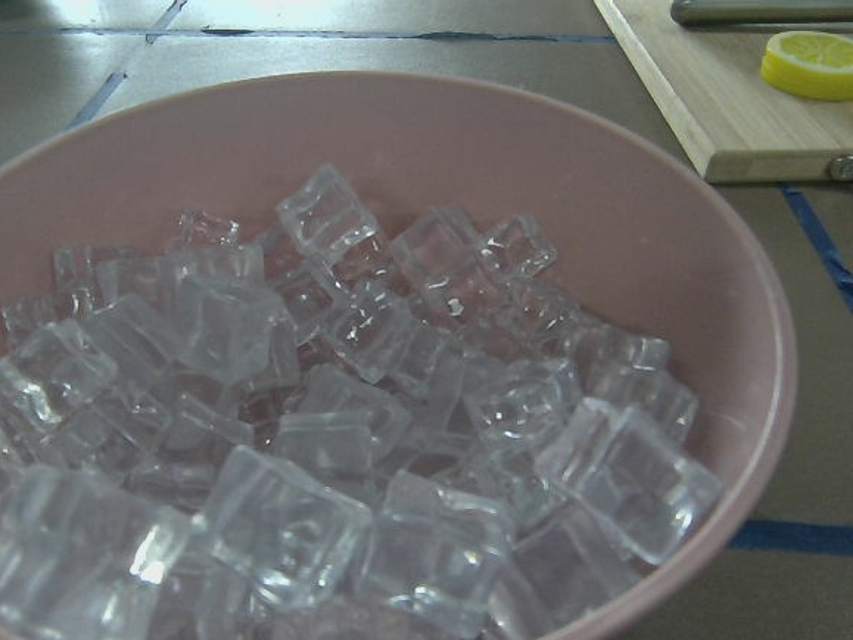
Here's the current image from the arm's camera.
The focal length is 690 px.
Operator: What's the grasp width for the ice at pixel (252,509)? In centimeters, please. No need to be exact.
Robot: Just about 3 cm.
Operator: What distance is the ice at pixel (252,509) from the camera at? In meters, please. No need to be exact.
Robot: 0.12 m or so.
